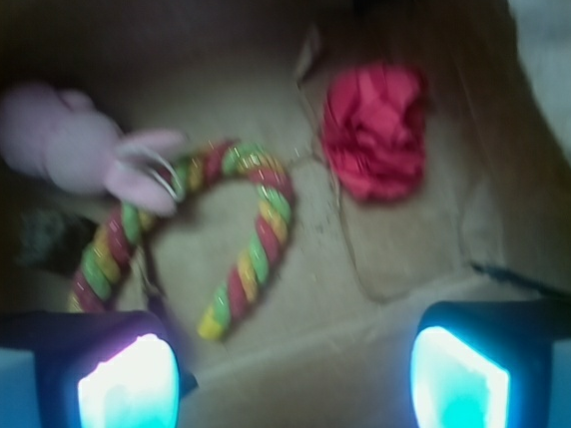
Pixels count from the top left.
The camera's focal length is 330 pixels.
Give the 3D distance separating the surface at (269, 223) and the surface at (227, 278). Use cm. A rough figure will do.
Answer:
Roughly 4 cm.
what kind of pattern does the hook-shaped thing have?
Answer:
twisted red, green and yellow stripes
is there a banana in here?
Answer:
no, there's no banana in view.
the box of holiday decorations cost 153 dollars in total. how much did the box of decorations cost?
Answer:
153 dollars
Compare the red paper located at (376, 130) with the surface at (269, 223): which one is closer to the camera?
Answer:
The red paper located at (376, 130).
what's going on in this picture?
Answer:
a gripper's glowing fingertips hang over a cardboard box holding a twisted candy cane decoration, a crumpled red wad and a pink soft-looking toy.
